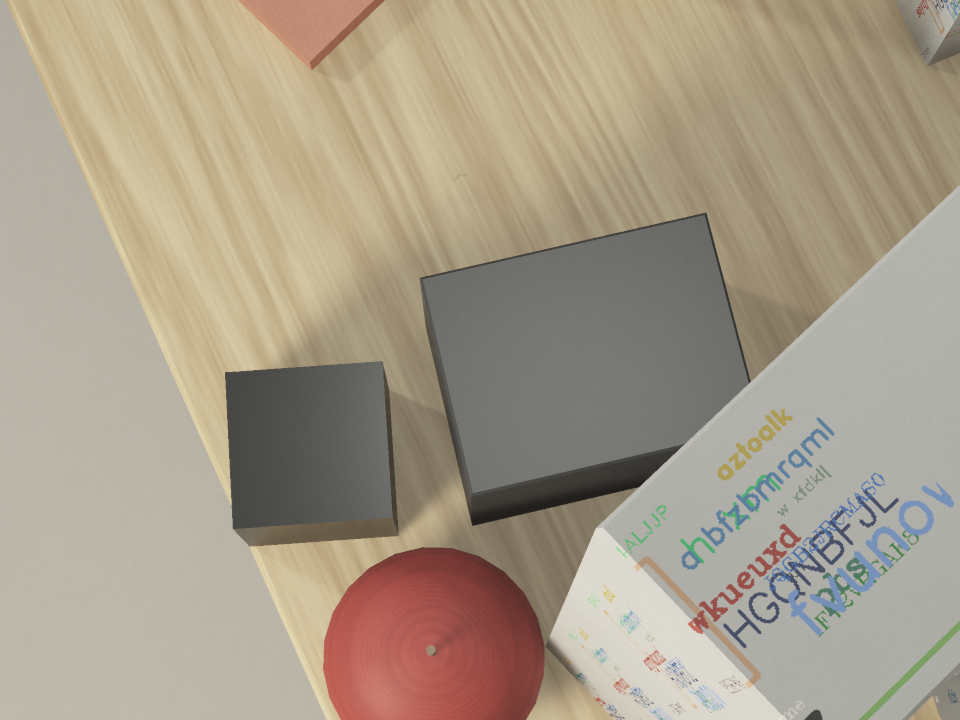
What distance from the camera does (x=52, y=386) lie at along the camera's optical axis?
53.44 inches

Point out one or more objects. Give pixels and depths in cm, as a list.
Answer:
- box (581, 363): 60.3 cm

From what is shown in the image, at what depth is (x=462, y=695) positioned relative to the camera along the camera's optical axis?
23.49 inches

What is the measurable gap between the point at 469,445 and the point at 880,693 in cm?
25.6

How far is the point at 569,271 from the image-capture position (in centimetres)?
60.8

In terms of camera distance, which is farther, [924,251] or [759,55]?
[759,55]

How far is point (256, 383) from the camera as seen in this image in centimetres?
62.5

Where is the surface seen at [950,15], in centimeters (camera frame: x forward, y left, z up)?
(65.1, -14.1, 10.3)

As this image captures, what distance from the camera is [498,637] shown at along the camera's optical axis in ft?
1.98

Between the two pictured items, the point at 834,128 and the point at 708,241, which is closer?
the point at 708,241

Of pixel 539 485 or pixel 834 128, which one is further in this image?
pixel 834 128

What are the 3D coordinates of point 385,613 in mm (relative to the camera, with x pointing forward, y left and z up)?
(602, 26, -70)

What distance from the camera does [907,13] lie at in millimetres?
688

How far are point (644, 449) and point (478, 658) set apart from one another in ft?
0.24

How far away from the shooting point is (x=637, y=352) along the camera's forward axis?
60.3cm

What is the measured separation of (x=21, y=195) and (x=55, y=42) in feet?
2.32

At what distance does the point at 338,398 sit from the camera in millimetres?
624

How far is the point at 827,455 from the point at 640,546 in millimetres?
35
